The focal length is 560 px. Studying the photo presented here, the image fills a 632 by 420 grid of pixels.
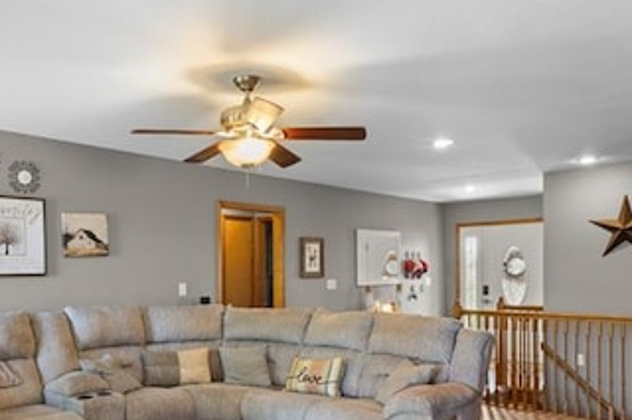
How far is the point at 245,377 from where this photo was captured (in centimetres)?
441

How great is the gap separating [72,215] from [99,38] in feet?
7.42

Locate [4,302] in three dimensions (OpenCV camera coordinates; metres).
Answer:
(-2.38, 0.70, 3.94)

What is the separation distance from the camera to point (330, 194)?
293 inches

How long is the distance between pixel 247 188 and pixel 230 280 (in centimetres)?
134

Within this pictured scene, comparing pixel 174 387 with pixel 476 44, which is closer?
pixel 476 44

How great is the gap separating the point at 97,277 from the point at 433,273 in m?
6.26

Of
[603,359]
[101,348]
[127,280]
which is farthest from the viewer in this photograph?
[603,359]

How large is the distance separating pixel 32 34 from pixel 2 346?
2.15 meters

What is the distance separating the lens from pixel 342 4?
8.18 feet

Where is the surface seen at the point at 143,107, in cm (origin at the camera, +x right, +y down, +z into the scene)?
(-116, -67, 372)

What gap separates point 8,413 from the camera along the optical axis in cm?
321

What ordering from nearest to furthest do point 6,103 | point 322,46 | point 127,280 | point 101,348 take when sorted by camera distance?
point 322,46 → point 6,103 → point 101,348 → point 127,280

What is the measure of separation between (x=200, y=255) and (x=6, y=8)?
139 inches

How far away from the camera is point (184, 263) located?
540 cm

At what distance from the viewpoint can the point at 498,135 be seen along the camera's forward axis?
5.01 metres

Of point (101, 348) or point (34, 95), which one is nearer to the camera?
point (34, 95)

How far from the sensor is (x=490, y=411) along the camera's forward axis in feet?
18.0

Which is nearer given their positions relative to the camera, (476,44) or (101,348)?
(476,44)

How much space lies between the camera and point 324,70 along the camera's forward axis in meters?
3.24

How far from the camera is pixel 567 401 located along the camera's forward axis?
6241mm

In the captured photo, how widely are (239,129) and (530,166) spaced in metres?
4.21

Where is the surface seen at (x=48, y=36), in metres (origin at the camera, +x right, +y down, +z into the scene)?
(-1.25, -0.81, 2.57)
